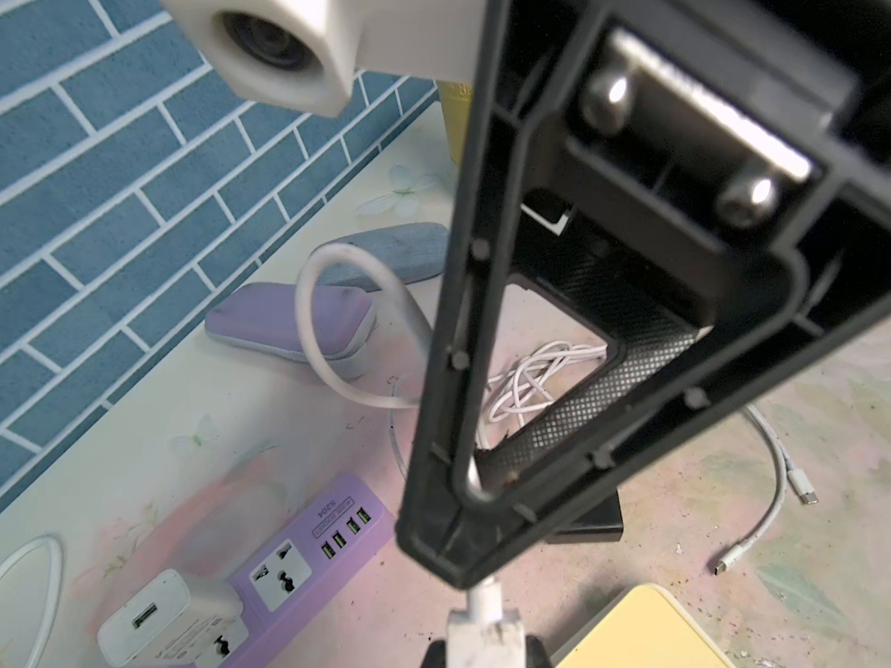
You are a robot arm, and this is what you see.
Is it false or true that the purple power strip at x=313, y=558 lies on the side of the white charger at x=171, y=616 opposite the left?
true
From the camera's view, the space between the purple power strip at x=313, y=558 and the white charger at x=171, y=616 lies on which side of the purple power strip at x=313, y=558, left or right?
left
